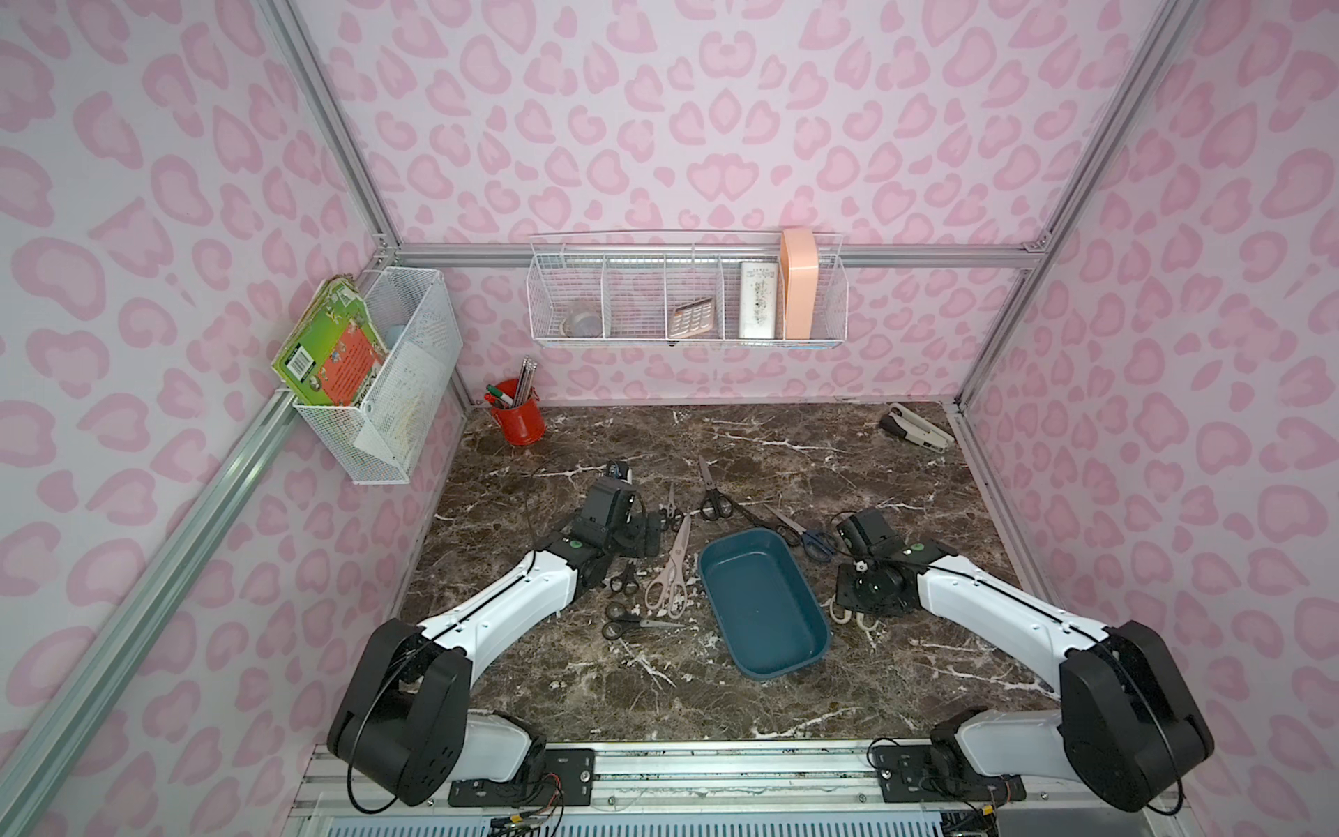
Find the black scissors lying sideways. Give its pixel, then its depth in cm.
(613, 628), 89.1 cm
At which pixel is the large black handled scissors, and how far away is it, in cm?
(715, 505), 104.7 cm
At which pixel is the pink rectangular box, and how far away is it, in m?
(800, 265), 0.824 m
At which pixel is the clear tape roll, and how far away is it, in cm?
(579, 323), 94.7 cm
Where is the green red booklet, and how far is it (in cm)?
(333, 355), 73.5 cm
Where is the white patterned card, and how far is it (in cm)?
(758, 283), 93.5 cm
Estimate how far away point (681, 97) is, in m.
0.801
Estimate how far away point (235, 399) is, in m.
0.662
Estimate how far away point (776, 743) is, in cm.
78.6
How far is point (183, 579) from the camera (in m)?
0.549
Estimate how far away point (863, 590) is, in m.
0.758
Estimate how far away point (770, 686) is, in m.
0.835
